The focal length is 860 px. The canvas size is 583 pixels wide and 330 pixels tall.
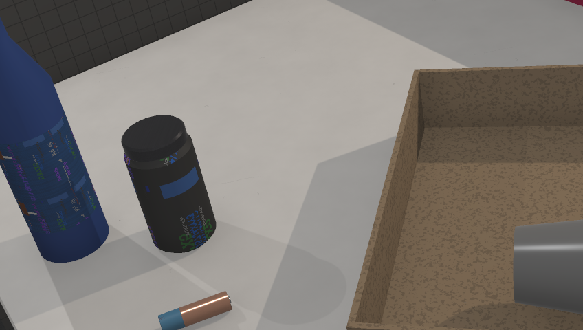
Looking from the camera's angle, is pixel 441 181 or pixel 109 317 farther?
pixel 441 181

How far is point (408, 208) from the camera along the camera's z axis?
2.816 feet

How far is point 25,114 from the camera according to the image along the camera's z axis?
794 mm

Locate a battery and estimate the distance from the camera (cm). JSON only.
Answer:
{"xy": [195, 311], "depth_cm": 77.3}

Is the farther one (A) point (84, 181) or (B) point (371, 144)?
(B) point (371, 144)

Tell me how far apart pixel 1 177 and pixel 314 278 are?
0.460 m

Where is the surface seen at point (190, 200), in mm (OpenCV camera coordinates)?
(-98, 34, 836)

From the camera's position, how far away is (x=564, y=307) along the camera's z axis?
675 mm

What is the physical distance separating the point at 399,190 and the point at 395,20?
0.452 metres

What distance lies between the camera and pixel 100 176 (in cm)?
101.4

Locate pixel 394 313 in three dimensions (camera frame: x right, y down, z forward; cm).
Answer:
(8.9, 12.8, 74.5)

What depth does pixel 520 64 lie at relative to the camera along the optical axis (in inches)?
41.36

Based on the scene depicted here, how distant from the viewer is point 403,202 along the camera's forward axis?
0.840 metres

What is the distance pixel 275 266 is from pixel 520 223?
0.235 m

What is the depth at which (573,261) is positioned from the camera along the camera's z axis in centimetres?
65.7

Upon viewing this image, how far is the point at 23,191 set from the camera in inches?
33.14

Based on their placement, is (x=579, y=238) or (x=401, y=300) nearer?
(x=579, y=238)

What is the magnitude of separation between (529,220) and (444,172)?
0.114m

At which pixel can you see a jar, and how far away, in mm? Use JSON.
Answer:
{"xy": [168, 183], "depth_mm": 815}
